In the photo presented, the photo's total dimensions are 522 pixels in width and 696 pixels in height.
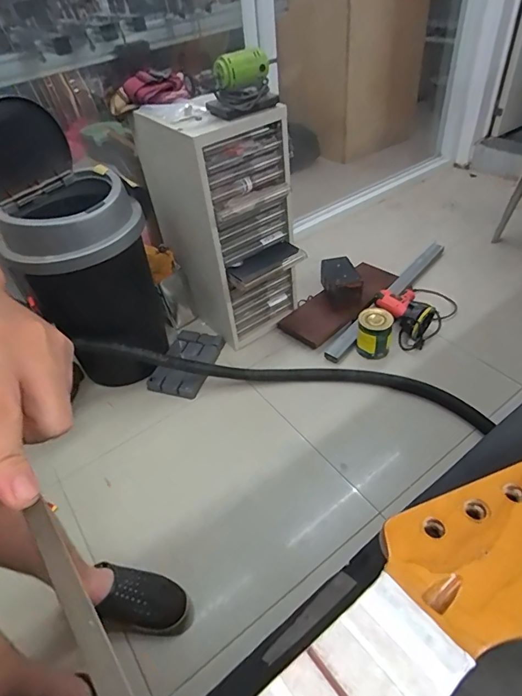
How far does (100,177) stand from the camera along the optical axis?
3.876 ft

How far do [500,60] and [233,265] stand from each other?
1534mm

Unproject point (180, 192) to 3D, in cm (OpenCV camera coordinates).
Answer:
(-22.7, -44.0, 122.8)

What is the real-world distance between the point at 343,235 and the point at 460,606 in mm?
1793

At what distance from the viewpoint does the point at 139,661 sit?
0.882 m

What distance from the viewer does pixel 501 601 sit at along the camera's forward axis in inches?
7.35

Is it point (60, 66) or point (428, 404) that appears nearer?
point (428, 404)

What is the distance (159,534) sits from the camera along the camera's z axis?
114.5 cm

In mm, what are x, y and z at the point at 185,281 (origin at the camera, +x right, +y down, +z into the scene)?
(-272, -239, 1568)

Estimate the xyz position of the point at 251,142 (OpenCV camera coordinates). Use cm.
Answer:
(-2.5, -53.4, 112.8)

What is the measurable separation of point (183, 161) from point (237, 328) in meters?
0.546

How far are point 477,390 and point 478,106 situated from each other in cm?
144.1

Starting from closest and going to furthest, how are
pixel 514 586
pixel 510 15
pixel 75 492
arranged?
1. pixel 514 586
2. pixel 75 492
3. pixel 510 15

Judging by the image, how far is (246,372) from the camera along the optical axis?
4.409ft

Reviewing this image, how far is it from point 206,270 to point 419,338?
28.13 inches

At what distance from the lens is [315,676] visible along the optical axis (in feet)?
0.546

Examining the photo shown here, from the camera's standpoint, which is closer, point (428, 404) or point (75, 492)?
point (75, 492)

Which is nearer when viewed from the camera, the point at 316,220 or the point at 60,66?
the point at 60,66

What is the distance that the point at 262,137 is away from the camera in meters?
1.148

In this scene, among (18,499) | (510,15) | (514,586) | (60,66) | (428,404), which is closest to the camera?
(514,586)

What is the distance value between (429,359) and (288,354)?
1.559ft

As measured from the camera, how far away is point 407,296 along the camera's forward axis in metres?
1.553

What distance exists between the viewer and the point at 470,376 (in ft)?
4.676
